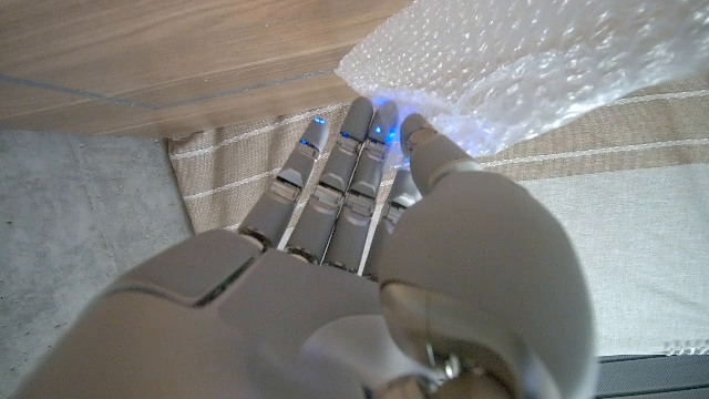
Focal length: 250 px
What's the distance to pixel (104, 160) from the camera position, in centimetres?
Answer:
54.6 centimeters
Tell me the distance between the camera and pixel (124, 200). Report lengths in centimetres.
Answer:
57.8 centimeters
distance from camera to pixel (325, 203), in centimetres?
Answer:
11.1 centimeters
the depth at pixel (171, 313), in centimetres?
Answer:
5.2 centimeters
For my depth test, please say which of pixel (325, 40) and pixel (234, 121) is the farther object.
Answer:
pixel (234, 121)
camera to pixel (553, 167) distance pls
Report lengths in centimetres.
Answer:
65.6 centimeters
